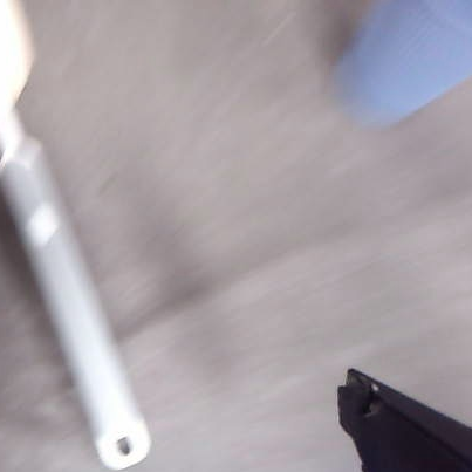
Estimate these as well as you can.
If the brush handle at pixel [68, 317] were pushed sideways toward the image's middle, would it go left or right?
Right.
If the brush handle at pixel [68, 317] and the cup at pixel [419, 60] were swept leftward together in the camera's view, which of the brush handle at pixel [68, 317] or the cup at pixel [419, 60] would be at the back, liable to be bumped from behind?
The cup.
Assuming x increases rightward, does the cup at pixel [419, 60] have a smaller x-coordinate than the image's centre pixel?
No.
